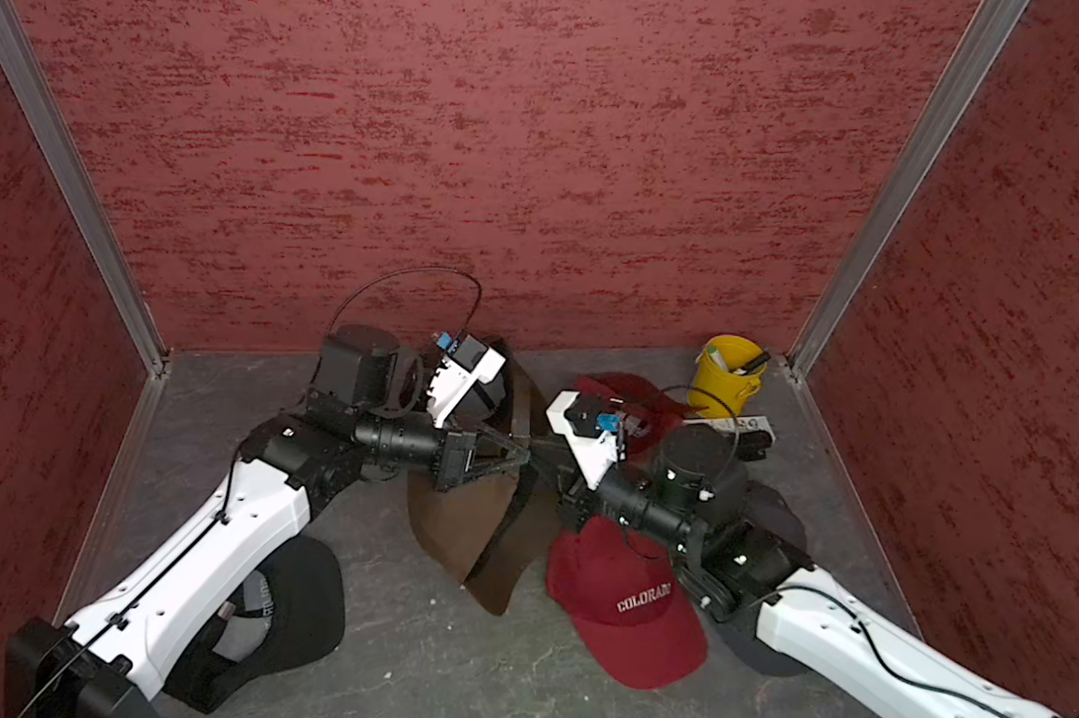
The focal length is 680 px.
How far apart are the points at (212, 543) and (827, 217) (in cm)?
102.3
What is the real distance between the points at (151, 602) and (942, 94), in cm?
109.4
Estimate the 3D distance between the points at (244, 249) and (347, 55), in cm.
36.0
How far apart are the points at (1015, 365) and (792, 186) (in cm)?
38.0
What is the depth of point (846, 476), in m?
1.134
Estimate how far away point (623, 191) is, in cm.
100.1
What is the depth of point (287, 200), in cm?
101.5
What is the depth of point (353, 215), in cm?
103.9
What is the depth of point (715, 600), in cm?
55.7
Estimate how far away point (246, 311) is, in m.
1.190
